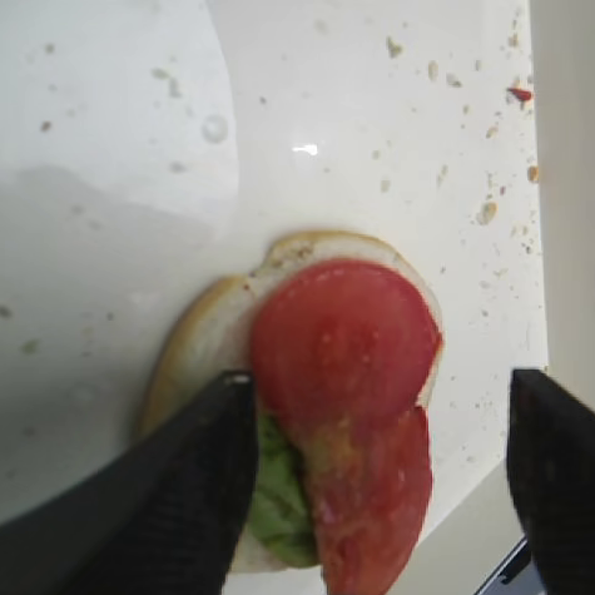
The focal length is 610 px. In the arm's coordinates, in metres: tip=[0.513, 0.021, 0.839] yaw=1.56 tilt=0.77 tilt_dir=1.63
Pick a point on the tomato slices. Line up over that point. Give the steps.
Tomato slices: pixel (347, 376)
Going straight down, the gripper lands at: (306, 371)
Error right in the picture ≈ 0.010 m
Error up in the picture ≈ -0.005 m
Picture right, in the arm's axes = (cos(yaw), sin(yaw)) = (cos(1.56), sin(1.56)) = (0.011, 1.000)
Picture up, in the arm's axes = (-sin(yaw), cos(yaw)) = (-1.000, 0.011)
Move = error right · picture right + error up · picture up = 0.010 · (0.011, 1.000) + (-0.005) · (-1.000, 0.011) = (0.005, 0.010) m
New position = tip + move = (0.513, 0.021) + (0.005, 0.010) = (0.518, 0.031) m
Length of the move = √(0.005² + 0.010²) = 0.011 m
Lined up before moving (within 0.02 m)? 0.011 < 0.02, so yes
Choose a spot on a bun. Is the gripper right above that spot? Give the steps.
Bun: pixel (203, 345)
Going straight down, the gripper lands at: (306, 371)
Error right in the picture ≈ -0.017 m
Error up in the picture ≈ 0.008 m
Picture right, in the arm's axes = (cos(yaw), sin(yaw)) = (cos(1.56), sin(1.56)) = (0.011, 1.000)
Picture up, in the arm's axes = (-sin(yaw), cos(yaw)) = (-1.000, 0.011)
Move = error right · picture right + error up · picture up = -0.017 · (0.011, 1.000) + 0.008 · (-1.000, 0.011) = (-0.008, -0.017) m
New position = tip + move = (0.513, 0.021) + (-0.008, -0.017) = (0.505, 0.004) m
Length of the move = √((-0.008)² + (-0.017)²) = 0.019 m
Lined up (within 0.02 m)? 0.019 < 0.02, so yes
